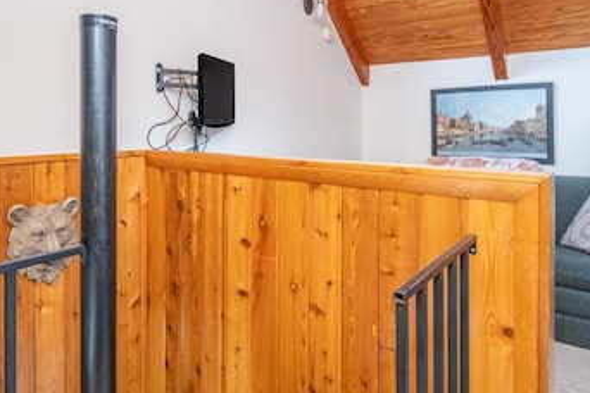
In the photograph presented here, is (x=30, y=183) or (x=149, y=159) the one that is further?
(x=149, y=159)

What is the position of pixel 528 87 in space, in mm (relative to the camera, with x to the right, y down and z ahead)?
(1970, -974, 3963)

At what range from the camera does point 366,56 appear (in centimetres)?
448

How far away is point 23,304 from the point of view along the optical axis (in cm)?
165

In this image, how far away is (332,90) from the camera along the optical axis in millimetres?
4007

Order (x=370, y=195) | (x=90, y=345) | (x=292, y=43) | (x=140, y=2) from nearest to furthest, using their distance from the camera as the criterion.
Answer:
1. (x=90, y=345)
2. (x=370, y=195)
3. (x=140, y=2)
4. (x=292, y=43)

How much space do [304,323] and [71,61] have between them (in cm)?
140

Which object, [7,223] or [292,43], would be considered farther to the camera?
[292,43]

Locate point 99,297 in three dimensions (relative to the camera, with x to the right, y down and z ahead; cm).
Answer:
(-49, 25, 105)

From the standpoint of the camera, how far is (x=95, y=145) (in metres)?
0.99

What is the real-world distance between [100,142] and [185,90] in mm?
1361

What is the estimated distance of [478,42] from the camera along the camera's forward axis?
12.9 feet

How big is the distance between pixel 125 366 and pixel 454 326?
5.12 ft

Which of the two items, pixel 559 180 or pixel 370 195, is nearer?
pixel 370 195

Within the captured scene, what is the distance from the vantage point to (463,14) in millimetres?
3651

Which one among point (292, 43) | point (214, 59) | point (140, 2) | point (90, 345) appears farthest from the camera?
point (292, 43)

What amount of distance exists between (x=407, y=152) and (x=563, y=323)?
6.25 ft

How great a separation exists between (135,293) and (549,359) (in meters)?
1.59

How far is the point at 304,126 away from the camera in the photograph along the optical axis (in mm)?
3585

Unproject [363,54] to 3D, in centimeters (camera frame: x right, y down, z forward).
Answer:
(67, -148, 444)

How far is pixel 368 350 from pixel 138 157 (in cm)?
126

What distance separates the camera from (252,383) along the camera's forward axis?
1.78 m

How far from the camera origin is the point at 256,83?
2896 mm
